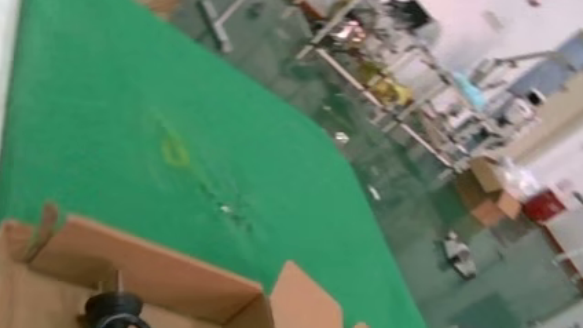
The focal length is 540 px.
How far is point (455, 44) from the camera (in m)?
5.810
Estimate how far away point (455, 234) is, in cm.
429.9
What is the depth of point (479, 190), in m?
5.367
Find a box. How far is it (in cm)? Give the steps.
Pixel: (484, 195)
Edges: (469, 168), (501, 218)
Size in pixels = sqrt((501 - 469)**2 + (218 - 168)**2) = 59 px
Real size ~ 59.5 cm
Distance = focal length * real size / size in pixels = 540 * 59.5 / 59 = 544.6 cm
